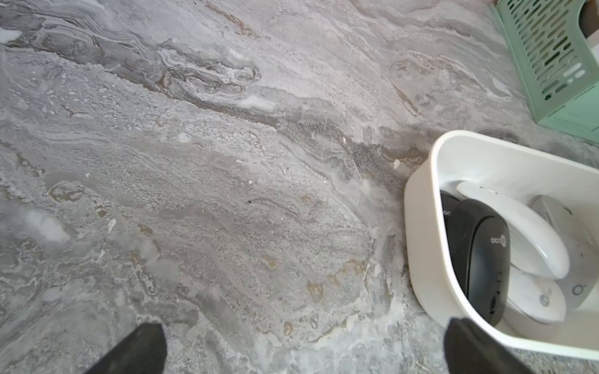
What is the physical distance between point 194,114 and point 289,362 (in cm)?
20.8

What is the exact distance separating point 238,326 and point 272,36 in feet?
0.93

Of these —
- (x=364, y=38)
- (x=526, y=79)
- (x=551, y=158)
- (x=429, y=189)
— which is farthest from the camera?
(x=526, y=79)

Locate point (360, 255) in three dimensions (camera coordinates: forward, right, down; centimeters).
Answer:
(26.5, 5.3, 5.5)

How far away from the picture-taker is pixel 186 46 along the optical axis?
0.30m

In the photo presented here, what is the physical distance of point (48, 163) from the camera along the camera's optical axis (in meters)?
0.23

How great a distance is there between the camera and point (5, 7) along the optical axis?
26.7 cm

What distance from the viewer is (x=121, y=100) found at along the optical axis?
263 millimetres

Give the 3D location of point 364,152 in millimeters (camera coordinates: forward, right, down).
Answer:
(310, 68, -35)

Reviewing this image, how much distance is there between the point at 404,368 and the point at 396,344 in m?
0.02

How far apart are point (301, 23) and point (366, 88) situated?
11.4 centimetres

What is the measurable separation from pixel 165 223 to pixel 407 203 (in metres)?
0.21

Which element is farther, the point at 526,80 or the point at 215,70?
the point at 526,80

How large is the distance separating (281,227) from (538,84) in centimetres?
42.3

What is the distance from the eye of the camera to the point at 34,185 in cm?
22.1

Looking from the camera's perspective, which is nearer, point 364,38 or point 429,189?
point 429,189

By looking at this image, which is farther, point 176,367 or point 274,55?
point 274,55

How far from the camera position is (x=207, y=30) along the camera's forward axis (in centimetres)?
31.8

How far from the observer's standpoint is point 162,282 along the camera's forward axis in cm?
22.0

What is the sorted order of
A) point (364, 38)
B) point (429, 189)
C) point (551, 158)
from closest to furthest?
1. point (429, 189)
2. point (551, 158)
3. point (364, 38)

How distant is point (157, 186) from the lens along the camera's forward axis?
0.24 m

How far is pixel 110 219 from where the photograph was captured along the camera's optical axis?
226 mm

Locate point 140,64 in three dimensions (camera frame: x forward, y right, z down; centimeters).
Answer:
(28.2, -15.2, -11.1)
